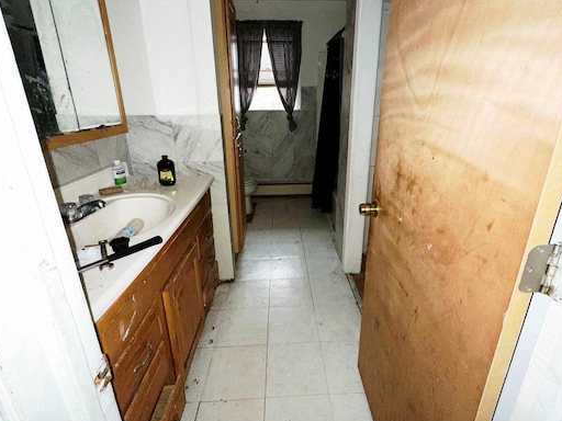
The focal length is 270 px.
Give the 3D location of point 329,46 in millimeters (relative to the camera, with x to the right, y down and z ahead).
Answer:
(523, -1739, 2722)

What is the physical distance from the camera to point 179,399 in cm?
121

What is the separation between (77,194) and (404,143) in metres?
1.37

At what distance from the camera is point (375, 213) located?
39.0 inches

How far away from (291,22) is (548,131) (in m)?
3.40

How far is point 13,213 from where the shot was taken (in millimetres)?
354

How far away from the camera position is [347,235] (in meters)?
2.07

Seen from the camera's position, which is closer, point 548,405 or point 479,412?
point 548,405

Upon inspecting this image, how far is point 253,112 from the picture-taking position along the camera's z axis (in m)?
3.42

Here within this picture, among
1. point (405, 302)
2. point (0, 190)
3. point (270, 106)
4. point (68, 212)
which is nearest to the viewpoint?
point (0, 190)

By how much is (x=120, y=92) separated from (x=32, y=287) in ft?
4.82

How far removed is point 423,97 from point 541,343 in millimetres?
552

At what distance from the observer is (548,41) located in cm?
35

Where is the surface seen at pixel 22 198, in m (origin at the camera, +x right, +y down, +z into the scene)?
(-0.33, -0.02, 0.36)

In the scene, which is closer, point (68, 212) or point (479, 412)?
point (479, 412)

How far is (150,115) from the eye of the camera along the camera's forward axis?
64.3 inches

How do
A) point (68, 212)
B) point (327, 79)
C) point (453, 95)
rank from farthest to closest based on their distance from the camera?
point (327, 79) > point (68, 212) > point (453, 95)

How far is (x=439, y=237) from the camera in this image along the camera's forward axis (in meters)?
0.62

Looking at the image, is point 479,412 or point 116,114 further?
point 116,114

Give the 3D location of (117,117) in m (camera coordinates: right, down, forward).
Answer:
(-0.90, -0.52, 1.52)

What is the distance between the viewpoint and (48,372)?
43cm

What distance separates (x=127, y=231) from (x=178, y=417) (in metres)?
0.79

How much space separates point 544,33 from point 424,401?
2.78ft
